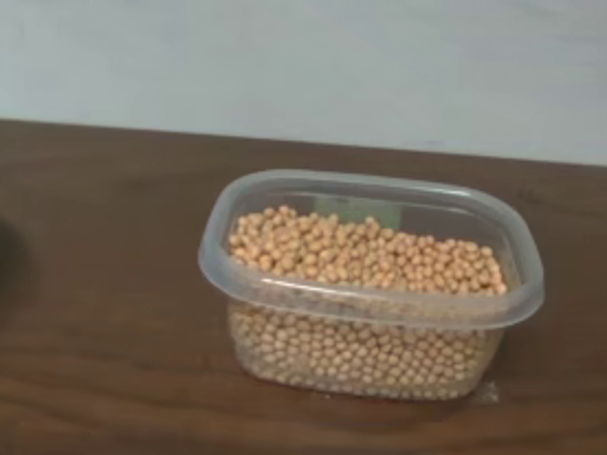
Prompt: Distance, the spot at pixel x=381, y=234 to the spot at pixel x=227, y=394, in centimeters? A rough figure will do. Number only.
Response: 12

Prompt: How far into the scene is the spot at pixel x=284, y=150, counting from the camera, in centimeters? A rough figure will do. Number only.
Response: 61

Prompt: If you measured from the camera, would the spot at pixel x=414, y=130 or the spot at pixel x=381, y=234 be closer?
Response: spot at pixel x=381, y=234

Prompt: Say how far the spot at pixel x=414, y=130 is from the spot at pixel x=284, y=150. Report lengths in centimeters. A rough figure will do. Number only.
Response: 11

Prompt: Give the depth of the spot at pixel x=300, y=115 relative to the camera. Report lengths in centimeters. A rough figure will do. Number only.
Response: 61

